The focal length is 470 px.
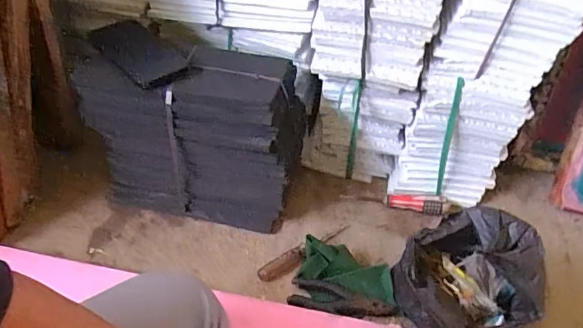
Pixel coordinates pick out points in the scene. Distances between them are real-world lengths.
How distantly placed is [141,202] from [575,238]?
0.710 metres

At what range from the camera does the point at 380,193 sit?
80.1cm

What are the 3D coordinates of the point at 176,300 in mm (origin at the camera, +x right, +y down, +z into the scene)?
(-127, 151, 520)

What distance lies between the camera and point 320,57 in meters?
0.674

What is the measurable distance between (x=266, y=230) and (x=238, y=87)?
0.779 ft

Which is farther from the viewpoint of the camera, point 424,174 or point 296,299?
point 424,174

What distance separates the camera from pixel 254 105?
2.101 feet

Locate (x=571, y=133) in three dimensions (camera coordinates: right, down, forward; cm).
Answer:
(45.3, -5.0, 75.0)

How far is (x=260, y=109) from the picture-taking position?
636mm

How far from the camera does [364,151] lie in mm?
804

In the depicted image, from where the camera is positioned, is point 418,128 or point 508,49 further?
point 418,128

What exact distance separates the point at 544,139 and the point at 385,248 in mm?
343

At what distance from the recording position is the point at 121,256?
0.729 meters

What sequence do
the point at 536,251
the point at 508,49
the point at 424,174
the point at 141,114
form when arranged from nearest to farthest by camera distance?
the point at 536,251 < the point at 508,49 < the point at 141,114 < the point at 424,174

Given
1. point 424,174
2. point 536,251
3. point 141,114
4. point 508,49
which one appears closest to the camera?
point 536,251

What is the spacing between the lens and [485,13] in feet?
1.919

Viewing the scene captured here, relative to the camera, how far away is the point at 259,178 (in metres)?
0.710

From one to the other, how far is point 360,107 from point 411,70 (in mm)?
106

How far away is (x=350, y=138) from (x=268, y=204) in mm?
179

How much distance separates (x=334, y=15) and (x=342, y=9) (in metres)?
0.014

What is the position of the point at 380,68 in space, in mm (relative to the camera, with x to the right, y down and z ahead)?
(126, -135, 669)

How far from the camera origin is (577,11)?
0.560 metres
